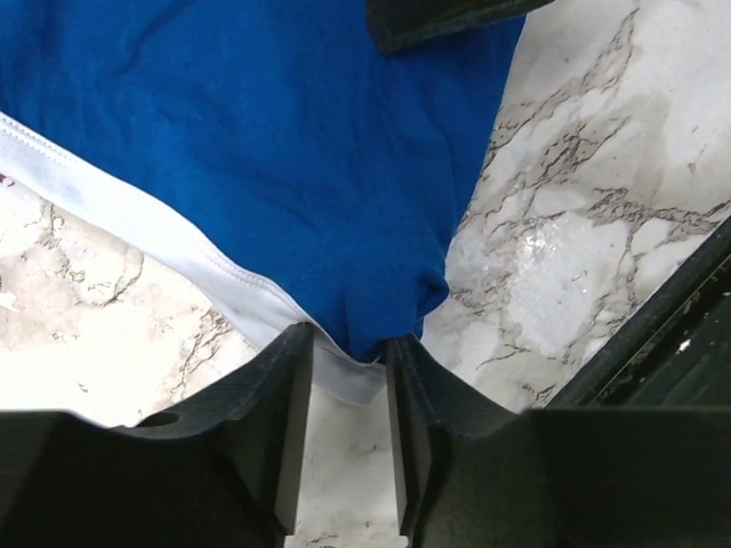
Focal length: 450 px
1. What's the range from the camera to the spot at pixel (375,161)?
0.157 metres
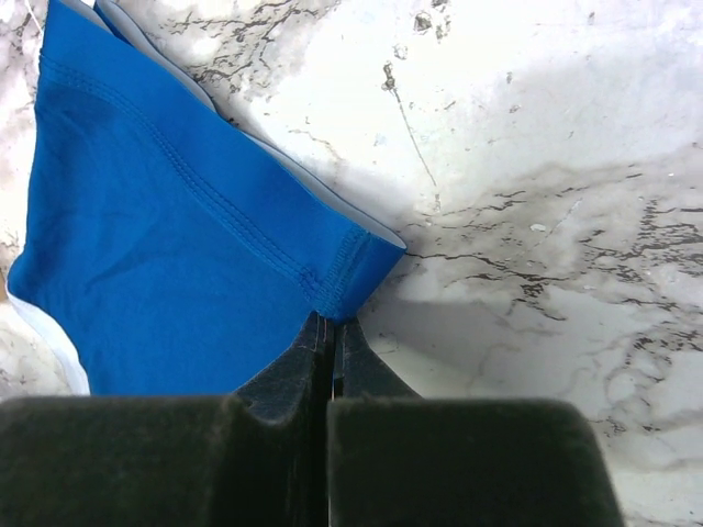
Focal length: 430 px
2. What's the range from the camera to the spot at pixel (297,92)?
0.138 metres
